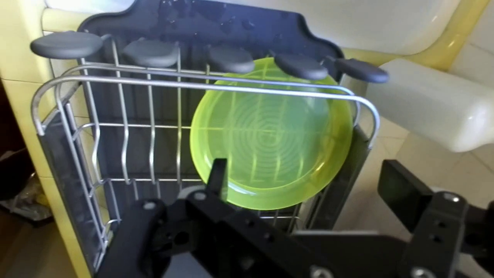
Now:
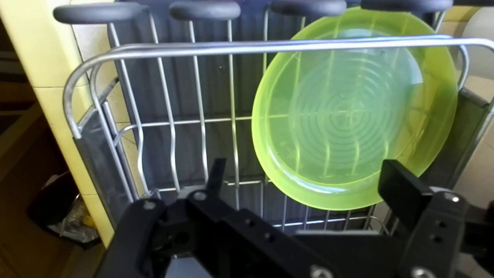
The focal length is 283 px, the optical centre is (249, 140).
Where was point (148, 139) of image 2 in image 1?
[104, 135]
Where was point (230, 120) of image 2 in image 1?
[176, 128]
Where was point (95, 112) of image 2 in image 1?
[58, 112]
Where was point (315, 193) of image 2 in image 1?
[240, 194]
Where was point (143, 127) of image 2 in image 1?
[100, 126]
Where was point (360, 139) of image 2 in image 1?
[281, 154]
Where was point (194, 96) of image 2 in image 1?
[147, 104]
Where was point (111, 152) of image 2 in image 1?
[69, 145]
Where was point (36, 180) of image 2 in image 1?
out of view
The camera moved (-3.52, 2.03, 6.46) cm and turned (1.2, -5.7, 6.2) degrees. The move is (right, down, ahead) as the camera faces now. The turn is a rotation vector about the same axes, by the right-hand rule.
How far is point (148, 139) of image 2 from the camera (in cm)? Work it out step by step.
Match in image 1: (104, 135)
Lens distortion: small
Corrected for the turn = (104, 135) rotated by (-1.2, 5.7, -6.2) degrees = (138, 155)
Parallax in y = 155 - 139 = 16 px
Pixels from centre = 155 - 140 = 15 px
Depth = (focal length * move down - pixels from centre * move ahead) / parallax = (283 * 2.03 - 15 * 6.46) / 16 = (574.49 - 96.9) / 16 = 477.59 / 16 = 29.8 cm
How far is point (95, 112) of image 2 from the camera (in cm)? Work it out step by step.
Match in image 1: (58, 112)
Lens distortion: small
Corrected for the turn = (58, 112) rotated by (-1.2, 5.7, -6.2) degrees = (95, 138)
Parallax in y = 138 - 112 = 26 px
Pixels from centre = 138 - 140 = -2 px
Depth = (focal length * move down - pixels from centre * move ahead) / parallax = (283 * 2.03 - (-2) * 6.46) / 26 = (574.49 - (-12.92)) / 26 = 587.41 / 26 = 22.6 cm
